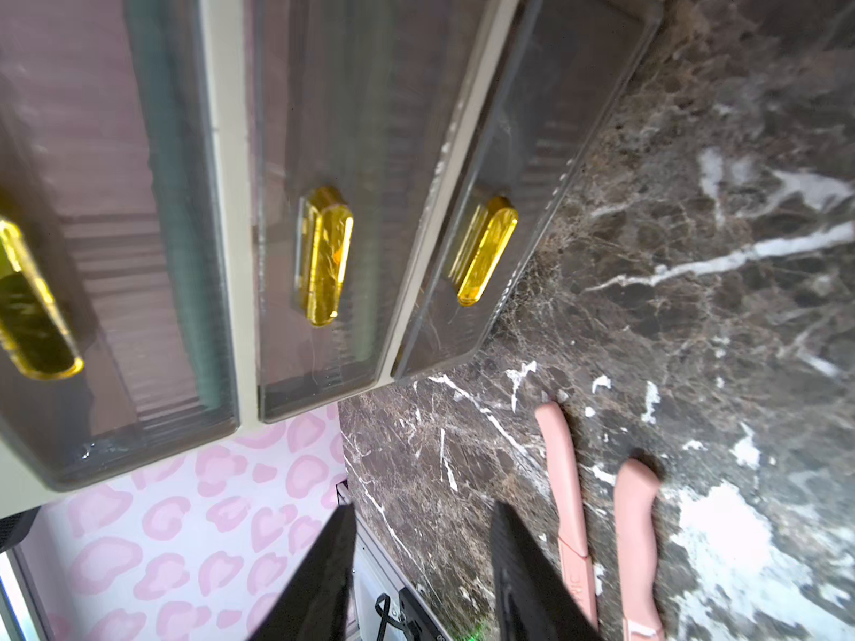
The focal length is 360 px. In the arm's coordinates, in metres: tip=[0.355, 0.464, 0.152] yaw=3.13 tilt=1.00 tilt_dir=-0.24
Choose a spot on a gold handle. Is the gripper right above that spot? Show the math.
Gold handle: at (325, 230)
Going straight down, the gripper lands at: (665, 393)
Offset right in the picture ~ -0.046 m
Offset up in the picture ~ 0.069 m
Picture right, in the arm's axes = (cos(yaw), sin(yaw)) = (cos(3.13), sin(3.13)) = (-1.000, 0.012)
Picture up, in the arm's axes = (-sin(yaw), cos(yaw)) = (-0.012, -1.000)
Move = offset right * picture right + offset up * picture up = -0.046 * (-1.000, 0.012) + 0.069 * (-0.012, -1.000) = (0.045, -0.070) m
Target = tip + move = (0.355, 0.464) + (0.045, -0.070) = (0.400, 0.394) m
Distance to move = sqrt(0.045**2 + (-0.070)**2) = 0.083 m
Lined up (within 0.02 m)? 0.083 >= 0.02, so no
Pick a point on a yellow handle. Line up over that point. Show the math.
Yellow handle: at (493, 223)
Going straight down, the gripper lands at: (665, 393)
Offset right in the picture ~ -0.047 m
Offset up in the picture ~ 0.070 m
Picture right, in the arm's axes = (cos(yaw), sin(yaw)) = (cos(3.13), sin(3.13)) = (-1.000, 0.012)
Picture up, in the arm's axes = (-sin(yaw), cos(yaw)) = (-0.012, -1.000)
Move = offset right * picture right + offset up * picture up = -0.047 * (-1.000, 0.012) + 0.070 * (-0.012, -1.000) = (0.046, -0.071) m
Target = tip + move = (0.355, 0.464) + (0.046, -0.071) = (0.401, 0.393) m
Distance to move = sqrt(0.046**2 + (-0.071)**2) = 0.085 m
Lined up before moving (within 0.02 m)? 0.085 >= 0.02, so no
